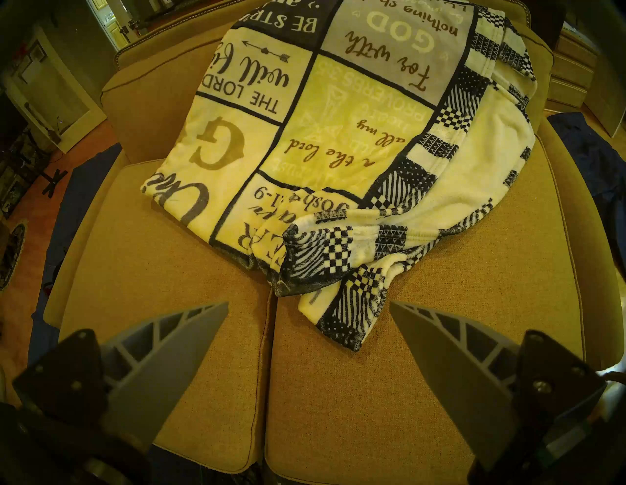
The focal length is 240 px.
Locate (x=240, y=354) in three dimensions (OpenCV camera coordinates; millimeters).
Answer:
(-119, 198, 397)

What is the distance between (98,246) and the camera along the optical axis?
0.537 meters

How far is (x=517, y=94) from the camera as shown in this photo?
0.389m

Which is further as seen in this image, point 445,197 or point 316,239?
point 445,197

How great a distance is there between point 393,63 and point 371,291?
17.64 inches

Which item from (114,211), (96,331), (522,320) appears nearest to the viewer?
(522,320)

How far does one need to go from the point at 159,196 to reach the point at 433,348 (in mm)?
563

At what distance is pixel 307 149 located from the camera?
0.484 meters

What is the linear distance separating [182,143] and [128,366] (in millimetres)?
593

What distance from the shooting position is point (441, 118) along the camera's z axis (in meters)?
0.440

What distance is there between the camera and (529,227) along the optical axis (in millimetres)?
361

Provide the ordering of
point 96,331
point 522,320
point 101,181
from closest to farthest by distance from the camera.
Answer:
1. point 522,320
2. point 96,331
3. point 101,181

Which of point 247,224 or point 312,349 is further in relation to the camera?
point 247,224

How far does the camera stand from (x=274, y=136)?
51.0cm

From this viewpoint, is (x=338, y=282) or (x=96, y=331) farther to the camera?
(x=96, y=331)

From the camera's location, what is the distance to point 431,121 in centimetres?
44.5

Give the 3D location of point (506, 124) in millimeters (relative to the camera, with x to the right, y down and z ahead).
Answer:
(385, -226, 393)

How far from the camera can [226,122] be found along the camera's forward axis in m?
0.514

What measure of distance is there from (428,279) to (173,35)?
3.131ft

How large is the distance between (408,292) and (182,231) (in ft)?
1.494

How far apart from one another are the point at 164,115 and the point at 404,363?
780mm

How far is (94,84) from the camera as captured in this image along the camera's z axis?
2.204 metres

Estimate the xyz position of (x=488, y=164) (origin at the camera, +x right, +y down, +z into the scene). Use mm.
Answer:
(320, -134, 381)
